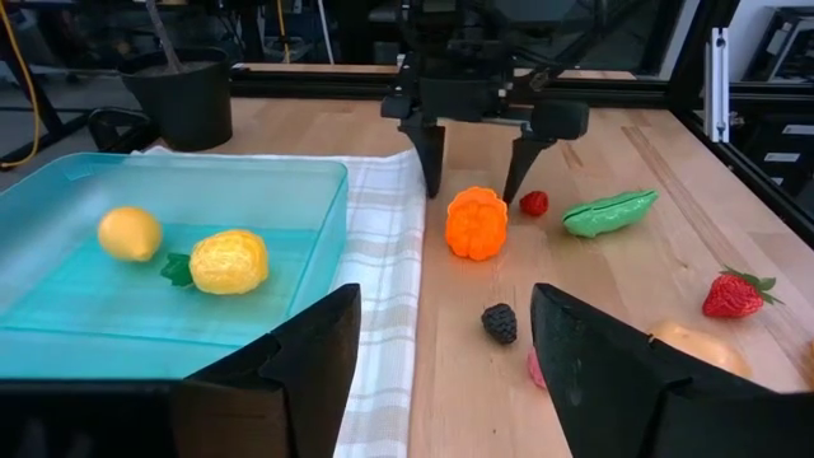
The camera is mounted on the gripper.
To help a person at the camera spot the blackberry at [499, 318], should I tell them it's left or right of the yellow lemon at [129, 233]?
A) right
B) left
-> A
If the yellow lemon at [129, 233] and the blackberry at [499, 318] got mixed up and traded places, where would the blackberry at [499, 318] sit relative to the yellow lemon at [129, 233] afterward, right or left?
A) left
B) right
-> A
On which side of the green leaf at [176, 272], left or right as the camera sees it, should a brace go so it doesn't tip when the gripper pushes it sideways?
A) left
B) right
-> A
Would a line sliding down from the top of the photo reach the blackberry at [499, 318] before the yellow lemon at [129, 233]?
A) yes
B) no
-> B
Is it false that the green leaf at [176, 272] sits left of the photo's centre?
A) no
B) yes
-> A
